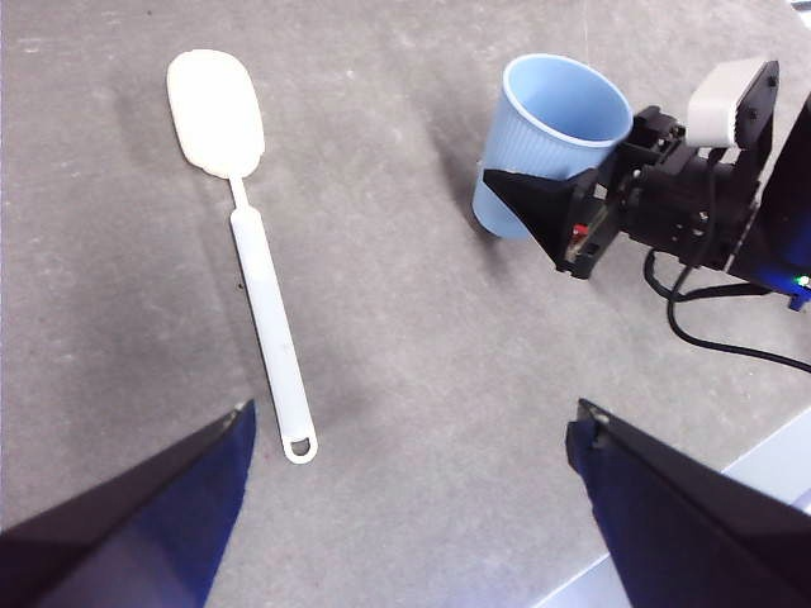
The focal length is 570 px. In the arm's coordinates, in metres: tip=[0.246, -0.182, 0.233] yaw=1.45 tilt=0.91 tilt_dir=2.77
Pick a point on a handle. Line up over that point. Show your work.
Handle: at (276, 347)
Going straight down, the gripper lands at: (293, 544)
Offset right in the picture ≈ -0.023 m
Offset up in the picture ≈ 0.106 m
Picture right, in the arm's axes = (cos(yaw), sin(yaw)) = (cos(1.45), sin(1.45)) = (0.121, 0.993)
Picture up, in the arm's axes = (-sin(yaw), cos(yaw)) = (-0.993, 0.121)
Move = offset right * picture right + offset up * picture up = -0.023 * (0.121, 0.993) + 0.106 * (-0.993, 0.121) = (-0.108, -0.010) m
Target = tip + move = (0.246, -0.182) + (-0.108, -0.010) = (0.138, -0.192) m
Length of the move = sqrt((-0.108)^2 + (-0.010)^2) = 0.108 m
Lined up to begin with (within 0.02 m)? 0.108 >= 0.02, so no
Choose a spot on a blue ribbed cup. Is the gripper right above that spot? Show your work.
Blue ribbed cup: at (561, 117)
Going straight down, the gripper lands at: (293, 544)
Offset right in the picture ≈ 0.147 m
Offset up in the picture ≈ 0.271 m
Picture right, in the arm's axes = (cos(yaw), sin(yaw)) = (cos(1.45), sin(1.45)) = (0.121, 0.993)
Picture up, in the arm's axes = (-sin(yaw), cos(yaw)) = (-0.993, 0.121)
Move = offset right * picture right + offset up * picture up = 0.147 * (0.121, 0.993) + 0.271 * (-0.993, 0.121) = (-0.251, 0.179) m
Target = tip + move = (0.246, -0.182) + (-0.251, 0.179) = (-0.005, -0.003) m
Length of the move = sqrt((-0.251)^2 + 0.179^2) = 0.308 m
Lined up (within 0.02 m)? 0.308 >= 0.02, so no
